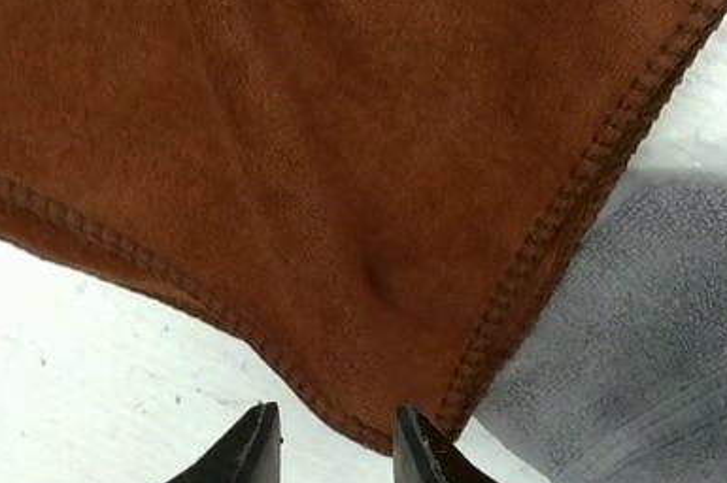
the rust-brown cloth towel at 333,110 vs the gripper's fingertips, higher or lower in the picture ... Higher.
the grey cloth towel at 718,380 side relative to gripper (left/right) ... Right.
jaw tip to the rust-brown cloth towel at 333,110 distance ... 0.080 metres.
